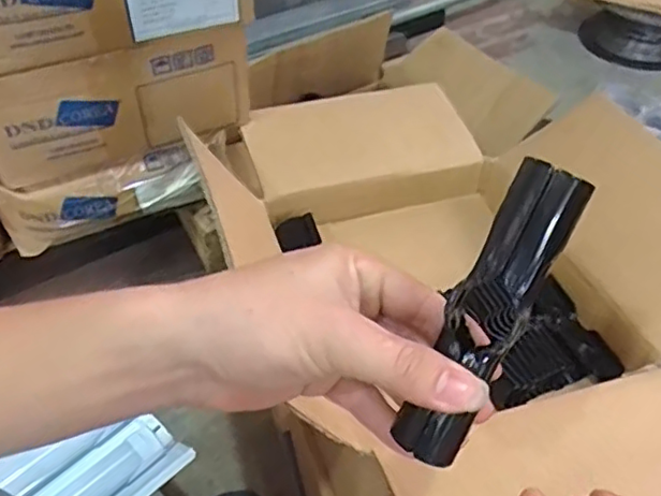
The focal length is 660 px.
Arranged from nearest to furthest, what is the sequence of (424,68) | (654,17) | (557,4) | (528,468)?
(528,468) → (424,68) → (654,17) → (557,4)

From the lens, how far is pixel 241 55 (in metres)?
0.683

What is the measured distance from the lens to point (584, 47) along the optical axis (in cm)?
149.7

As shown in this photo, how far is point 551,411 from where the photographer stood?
0.519 m

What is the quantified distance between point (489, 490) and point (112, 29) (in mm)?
494

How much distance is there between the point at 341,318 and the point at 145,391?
0.084 meters

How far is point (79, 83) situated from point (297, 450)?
41.4 cm

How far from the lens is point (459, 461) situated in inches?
18.22

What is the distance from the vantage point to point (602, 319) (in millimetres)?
620

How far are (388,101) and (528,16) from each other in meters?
0.934

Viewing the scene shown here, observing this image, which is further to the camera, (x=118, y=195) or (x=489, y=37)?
(x=489, y=37)

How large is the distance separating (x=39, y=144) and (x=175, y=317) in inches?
18.86

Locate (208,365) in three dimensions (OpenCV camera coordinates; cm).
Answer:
(-4.8, 4.6, 26.2)

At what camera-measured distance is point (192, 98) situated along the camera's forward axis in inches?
27.28

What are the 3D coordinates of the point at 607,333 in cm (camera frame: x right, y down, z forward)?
(25.7, 7.9, 61.3)

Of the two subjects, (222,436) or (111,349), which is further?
(222,436)

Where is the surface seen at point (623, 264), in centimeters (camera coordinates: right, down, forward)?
(27.7, 1.6, 62.3)

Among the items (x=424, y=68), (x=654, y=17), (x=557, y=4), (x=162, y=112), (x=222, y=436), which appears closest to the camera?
(x=162, y=112)

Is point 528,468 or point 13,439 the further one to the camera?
point 528,468

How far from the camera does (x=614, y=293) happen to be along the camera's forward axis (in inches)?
24.33

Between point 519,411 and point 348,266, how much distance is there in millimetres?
292

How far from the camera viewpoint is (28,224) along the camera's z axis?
73.5 centimetres

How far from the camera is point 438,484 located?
454 millimetres
